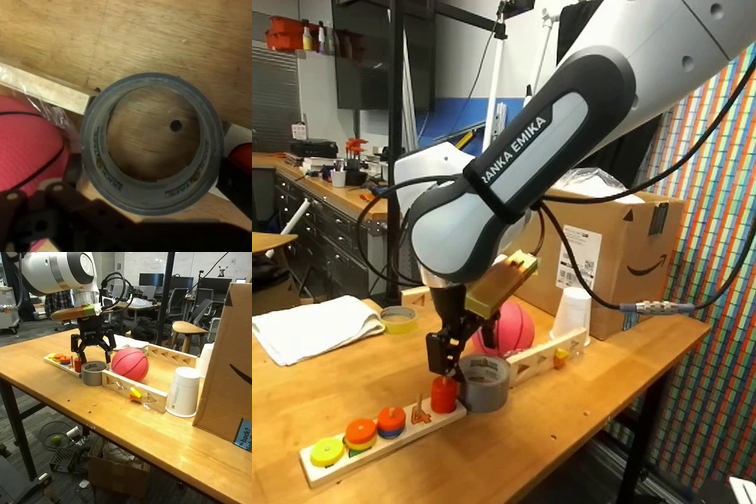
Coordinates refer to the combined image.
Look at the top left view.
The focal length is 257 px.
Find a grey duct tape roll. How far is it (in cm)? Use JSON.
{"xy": [147, 199], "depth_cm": 17.7}
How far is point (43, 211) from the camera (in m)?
0.11
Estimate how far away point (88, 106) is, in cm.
16.4
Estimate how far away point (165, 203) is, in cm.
16.8
